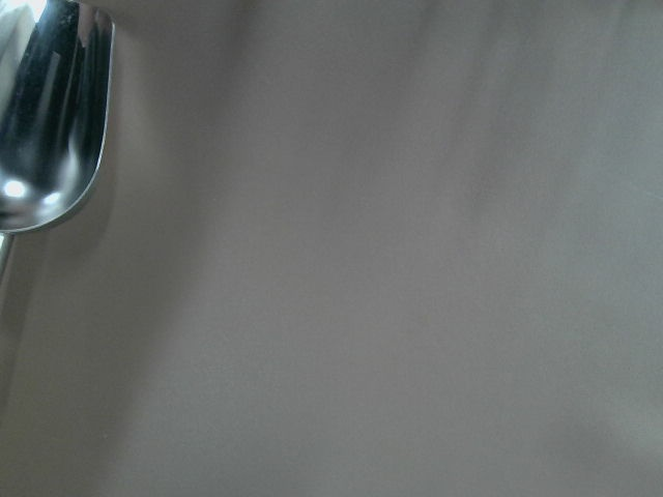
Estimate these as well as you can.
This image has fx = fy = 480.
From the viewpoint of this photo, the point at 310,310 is thirty-three centimetres away.
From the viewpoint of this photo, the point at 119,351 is thirty-two centimetres away.
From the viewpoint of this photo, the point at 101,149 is twenty-seven centimetres away.
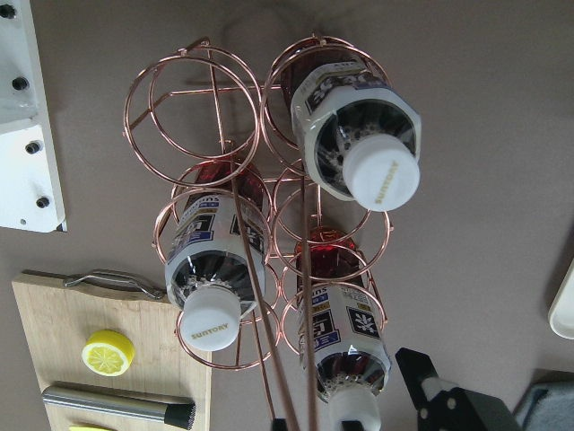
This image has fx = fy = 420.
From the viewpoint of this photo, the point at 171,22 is thirty-five centimetres away.
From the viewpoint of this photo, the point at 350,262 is forty centimetres away.
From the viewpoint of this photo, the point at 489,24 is thirty-three centimetres away.
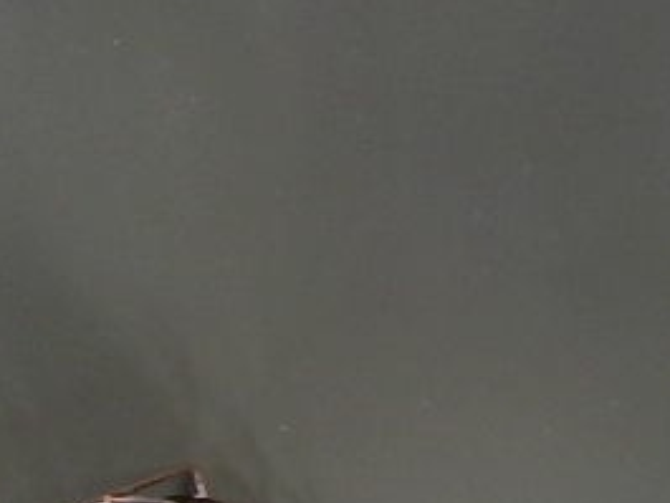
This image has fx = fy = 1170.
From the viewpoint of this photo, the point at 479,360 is thirty-nine centimetres away.
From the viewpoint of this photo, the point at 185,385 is forty-three centimetres away.
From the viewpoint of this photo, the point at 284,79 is forty centimetres away.
